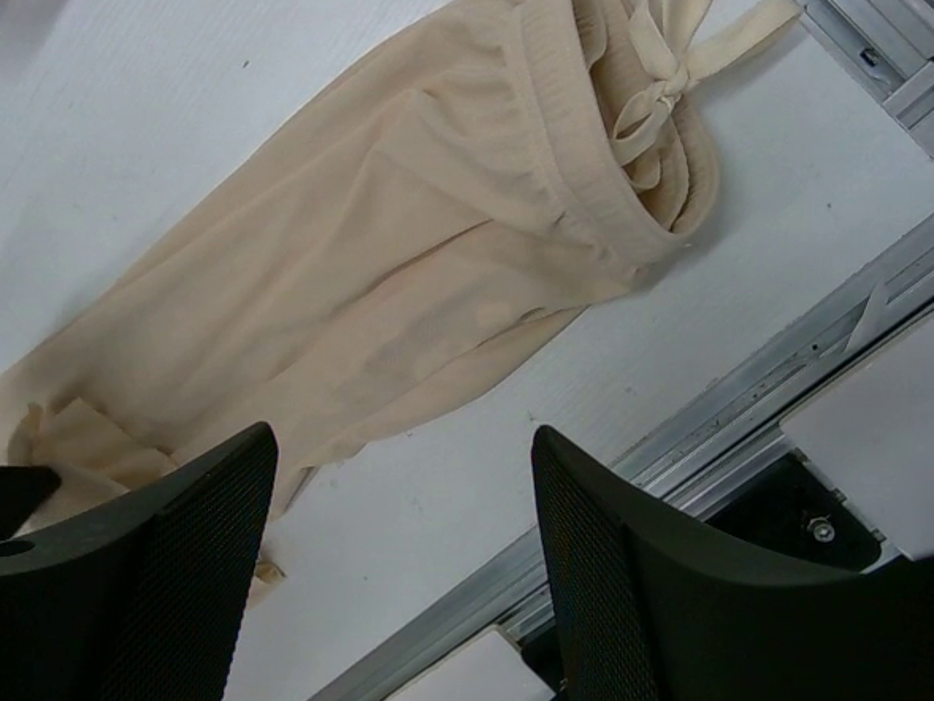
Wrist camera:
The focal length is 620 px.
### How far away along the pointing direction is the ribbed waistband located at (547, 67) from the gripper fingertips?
19.8cm

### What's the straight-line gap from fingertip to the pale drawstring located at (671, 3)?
25.5cm

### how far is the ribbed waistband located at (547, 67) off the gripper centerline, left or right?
5.9cm right

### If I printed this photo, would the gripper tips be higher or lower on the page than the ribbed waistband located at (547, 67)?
lower

